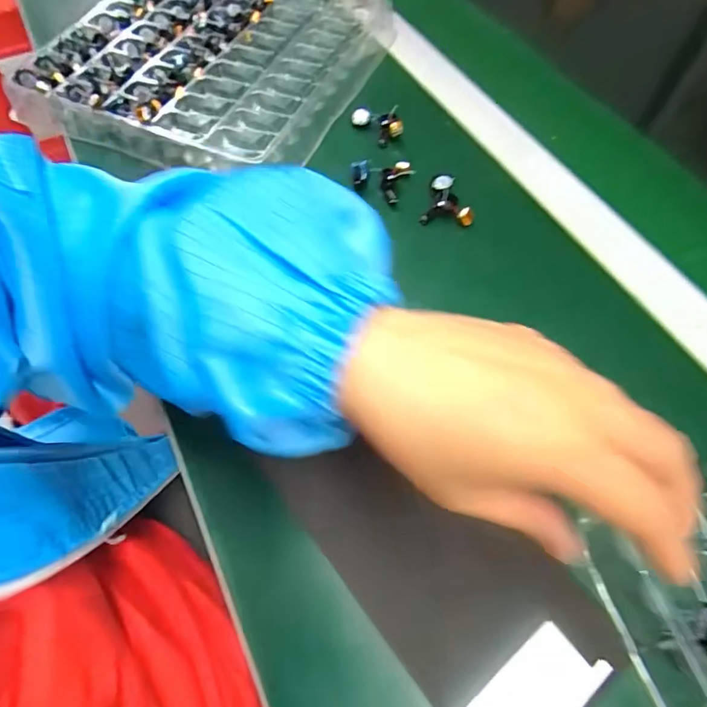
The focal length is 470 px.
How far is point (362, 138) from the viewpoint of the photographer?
1.277ft

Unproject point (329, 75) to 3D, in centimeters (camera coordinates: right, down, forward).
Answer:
(-2.1, -24.2, 40.9)

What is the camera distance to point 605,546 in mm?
233

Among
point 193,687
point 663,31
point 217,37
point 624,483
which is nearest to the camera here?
point 624,483

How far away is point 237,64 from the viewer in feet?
1.307

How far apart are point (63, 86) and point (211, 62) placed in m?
0.117

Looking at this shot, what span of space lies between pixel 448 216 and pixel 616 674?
278 mm

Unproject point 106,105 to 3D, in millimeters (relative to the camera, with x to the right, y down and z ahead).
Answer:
(-190, -191, 362)

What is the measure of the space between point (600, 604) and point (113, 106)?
0.454 m

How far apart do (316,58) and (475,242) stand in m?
0.226

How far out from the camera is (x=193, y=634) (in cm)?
27.3

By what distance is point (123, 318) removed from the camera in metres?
0.187

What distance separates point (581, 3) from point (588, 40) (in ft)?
0.321

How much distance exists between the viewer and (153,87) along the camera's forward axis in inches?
14.88

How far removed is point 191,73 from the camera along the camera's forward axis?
389 mm

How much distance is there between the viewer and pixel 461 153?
0.374m

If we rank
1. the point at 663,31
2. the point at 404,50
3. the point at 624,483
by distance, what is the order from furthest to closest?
the point at 663,31, the point at 404,50, the point at 624,483

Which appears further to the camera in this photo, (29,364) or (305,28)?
(305,28)

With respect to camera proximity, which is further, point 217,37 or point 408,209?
point 217,37

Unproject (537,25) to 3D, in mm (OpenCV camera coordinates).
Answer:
(469, -838, 1200)

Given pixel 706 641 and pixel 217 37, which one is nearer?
pixel 706 641

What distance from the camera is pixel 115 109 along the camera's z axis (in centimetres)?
36.4
